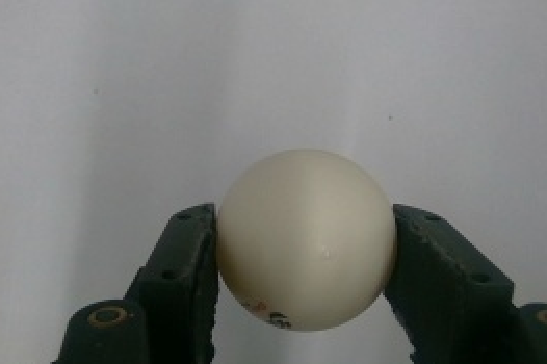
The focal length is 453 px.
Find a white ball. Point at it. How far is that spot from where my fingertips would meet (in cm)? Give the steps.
Where the fingertips would meet: at (302, 242), depth ~ 11.4 cm
White ball: at (306, 239), depth ~ 7.6 cm
Forward = object depth - fingertip depth = 7.6 - 11.4 = -3.8 cm
Right of the fingertips ~ -0.2 cm
Down from the fingertips ~ -0.3 cm
Distance = sqrt(forward**2 + right**2 + down**2) = sqrt((-3.8)**2 + (-0.2)**2 + (-0.3)**2) = 3.8 cm
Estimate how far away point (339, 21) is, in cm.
18.5
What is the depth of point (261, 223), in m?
0.08
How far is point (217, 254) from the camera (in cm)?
8.9
